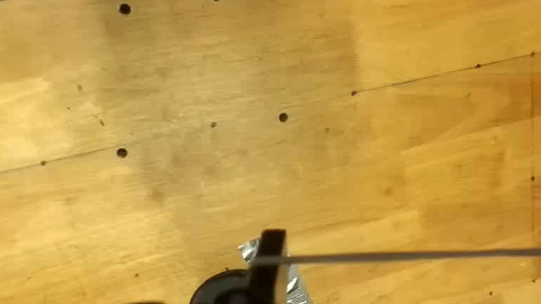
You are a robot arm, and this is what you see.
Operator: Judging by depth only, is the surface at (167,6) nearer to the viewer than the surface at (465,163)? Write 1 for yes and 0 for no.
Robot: 1
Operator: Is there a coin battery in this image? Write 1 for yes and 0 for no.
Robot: 0
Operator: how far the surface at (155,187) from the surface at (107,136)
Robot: Straight line: 67 millimetres.
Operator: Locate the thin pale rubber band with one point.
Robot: I can't see the thin pale rubber band here.
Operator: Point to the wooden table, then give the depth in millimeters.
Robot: (439,152), 574 millimetres
